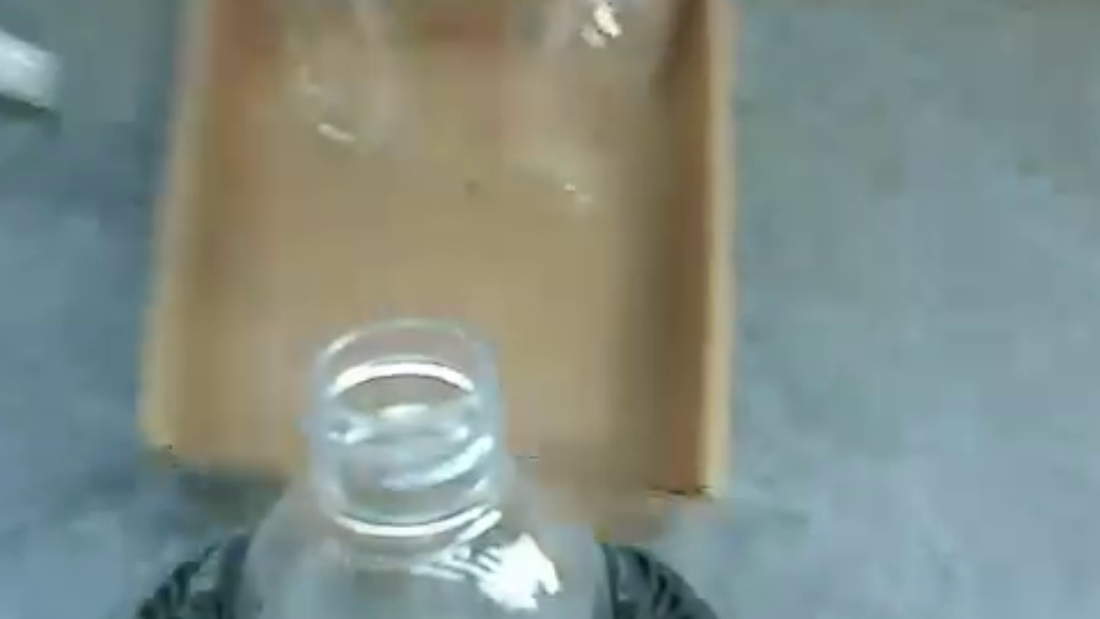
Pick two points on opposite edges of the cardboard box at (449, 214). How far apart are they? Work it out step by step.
Real span ≈ 15.4 cm
Edge pixels: (162, 192), (728, 236)
Span in pixels = sqrt((728 - 162)^2 + (236 - 192)^2) = 568 px
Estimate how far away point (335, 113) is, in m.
0.33
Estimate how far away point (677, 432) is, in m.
0.29
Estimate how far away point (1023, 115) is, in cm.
33.0
